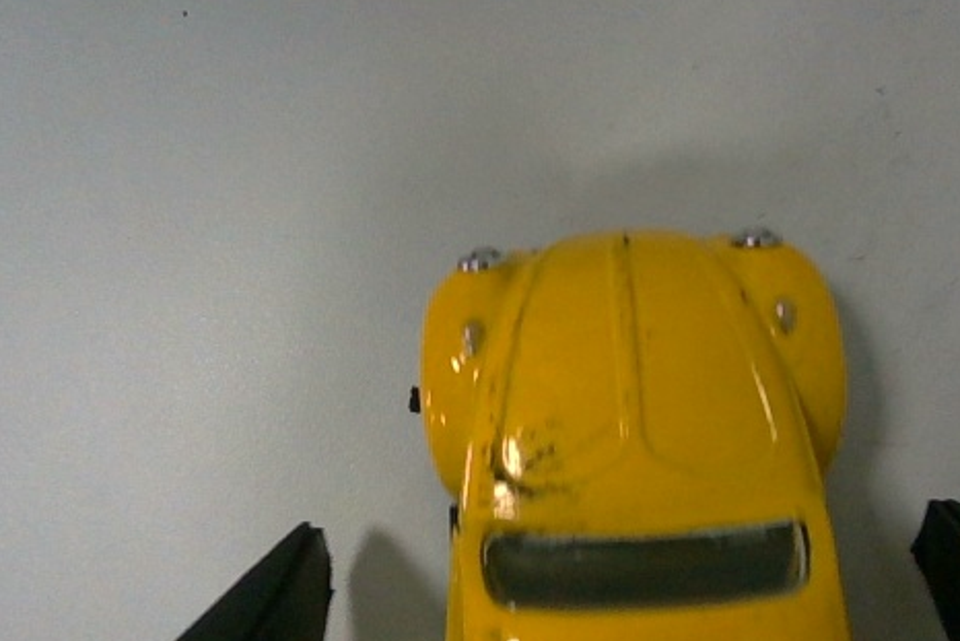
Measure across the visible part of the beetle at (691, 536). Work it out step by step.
True size ≈ 3.8 cm
Opposite edges: (450, 554), (830, 527)
Size in the image = √((830 − 450)² + (554 − 527)²) = 381 px
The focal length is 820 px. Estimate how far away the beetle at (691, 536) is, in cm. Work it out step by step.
Distance from the camera = focal length × true size ÷ size in the image = 820 × 3.8 ÷ 381 = 8.2 cm
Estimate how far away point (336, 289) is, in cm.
11.9
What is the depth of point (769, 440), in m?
0.082
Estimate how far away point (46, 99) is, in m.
0.133
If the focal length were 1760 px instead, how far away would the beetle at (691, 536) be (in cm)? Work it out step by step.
Distance from the camera = focal length × true size ÷ size in the image = 1760 × 3.8 ÷ 381 = 17.6 cm
